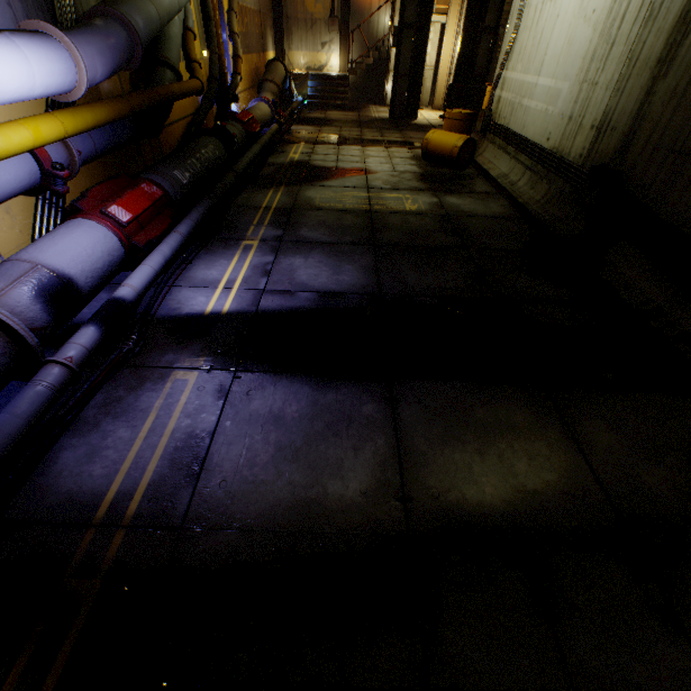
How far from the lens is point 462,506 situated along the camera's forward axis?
99.9 inches

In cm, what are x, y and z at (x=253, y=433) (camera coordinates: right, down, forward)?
(-76, 73, 294)

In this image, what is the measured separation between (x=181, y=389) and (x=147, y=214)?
3062 millimetres

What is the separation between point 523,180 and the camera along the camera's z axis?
838cm

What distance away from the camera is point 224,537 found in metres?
2.30

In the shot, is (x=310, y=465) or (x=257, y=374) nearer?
(x=310, y=465)

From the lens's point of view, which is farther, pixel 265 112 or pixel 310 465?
pixel 265 112

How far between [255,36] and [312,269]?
627 inches

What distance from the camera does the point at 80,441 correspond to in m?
2.81

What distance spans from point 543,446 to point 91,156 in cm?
613

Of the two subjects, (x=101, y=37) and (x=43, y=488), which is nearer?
(x=43, y=488)

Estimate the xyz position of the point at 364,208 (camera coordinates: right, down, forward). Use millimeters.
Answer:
(376, -2685, 7124)

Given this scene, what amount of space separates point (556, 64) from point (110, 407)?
9797mm

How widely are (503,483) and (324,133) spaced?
13.4 m

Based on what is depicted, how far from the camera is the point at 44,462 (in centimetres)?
266

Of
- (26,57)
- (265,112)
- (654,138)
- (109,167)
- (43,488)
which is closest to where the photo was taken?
(43,488)

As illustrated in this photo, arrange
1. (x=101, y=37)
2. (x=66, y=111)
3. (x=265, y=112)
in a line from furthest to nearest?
(x=265, y=112) > (x=101, y=37) > (x=66, y=111)

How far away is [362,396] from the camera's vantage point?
330 centimetres

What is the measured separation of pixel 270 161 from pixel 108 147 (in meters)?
5.26

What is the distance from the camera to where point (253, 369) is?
352 centimetres

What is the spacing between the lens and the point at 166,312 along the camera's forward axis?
4172mm

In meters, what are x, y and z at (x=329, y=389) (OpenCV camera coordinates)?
(-0.15, 0.42, 3.35)

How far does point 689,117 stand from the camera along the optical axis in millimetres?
4455
